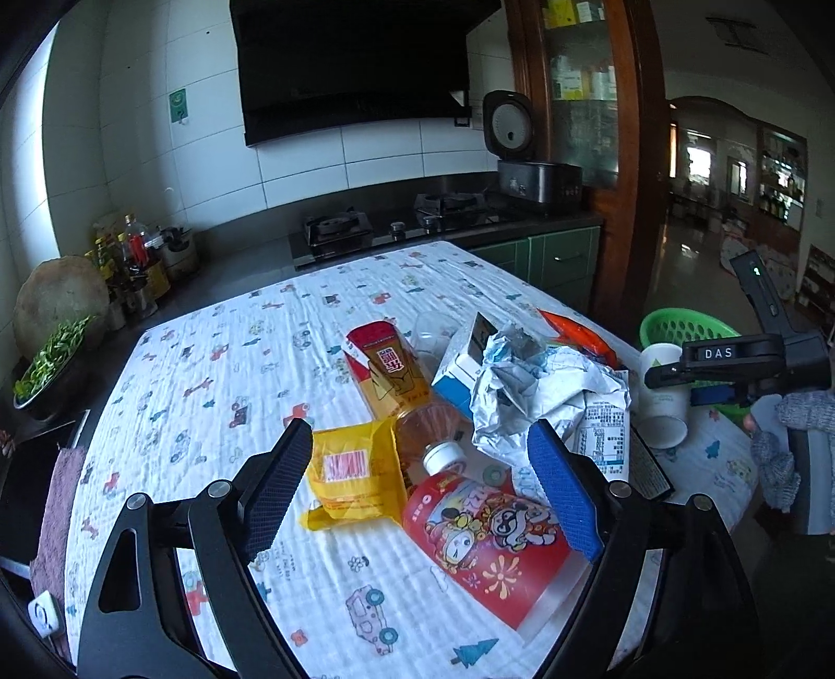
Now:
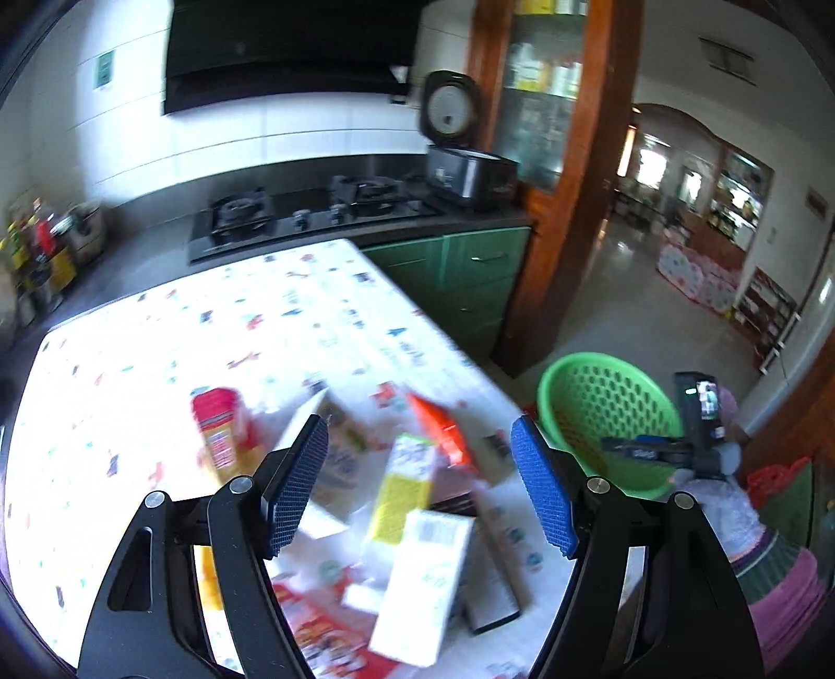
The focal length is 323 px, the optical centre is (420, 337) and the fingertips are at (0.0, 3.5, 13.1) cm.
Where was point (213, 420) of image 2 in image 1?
[377, 341]
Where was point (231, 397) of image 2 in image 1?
[392, 327]
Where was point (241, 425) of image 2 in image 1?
[405, 345]
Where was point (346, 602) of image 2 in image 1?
[518, 492]
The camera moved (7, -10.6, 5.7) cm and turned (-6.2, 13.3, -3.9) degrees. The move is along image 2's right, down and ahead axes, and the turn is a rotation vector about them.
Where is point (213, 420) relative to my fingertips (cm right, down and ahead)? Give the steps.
Same point in image 1: (377, 341)
Lens distortion: too large to triangulate
Estimated depth ~ 23.5 cm
Right of the camera ~ -18.3 cm
Down from the camera ~ 7.3 cm
Offset = (right, down, depth) - fingertips = (-18.3, 7.3, 23.5) - (0.0, 3.5, 13.1) = (-18.3, 3.8, 10.4) cm
Between the fingers? no
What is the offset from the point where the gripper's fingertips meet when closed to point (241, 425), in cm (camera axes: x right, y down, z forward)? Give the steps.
Same point in image 1: (405, 345)
Lens distortion: too large to triangulate
Estimated depth ~ 24.0 cm
Right of the camera ~ -15.4 cm
Down from the camera ~ 7.6 cm
Offset = (right, down, depth) - fingertips = (-15.4, 7.6, 24.0) - (0.0, 3.5, 13.1) = (-15.4, 4.1, 10.9) cm
Between the fingers? no
